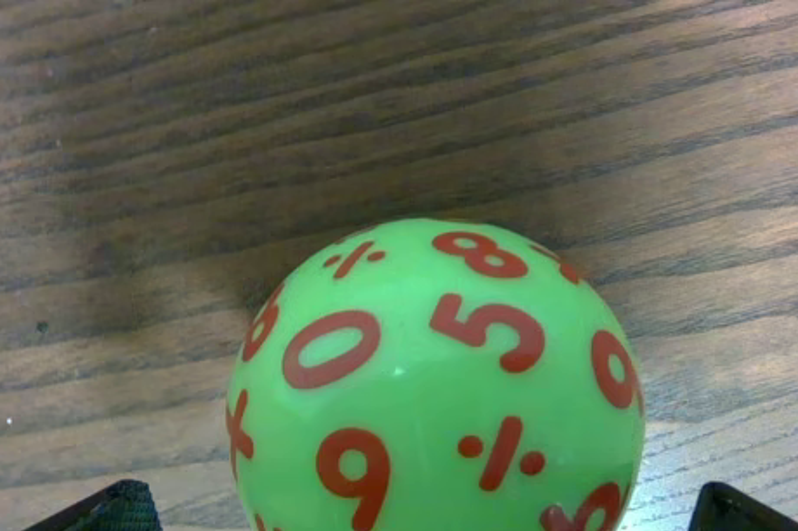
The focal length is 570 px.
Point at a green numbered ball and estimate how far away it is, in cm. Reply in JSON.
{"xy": [438, 405], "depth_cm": 6.4}
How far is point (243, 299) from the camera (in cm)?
12.4
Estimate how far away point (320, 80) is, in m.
0.116
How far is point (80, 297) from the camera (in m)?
0.123
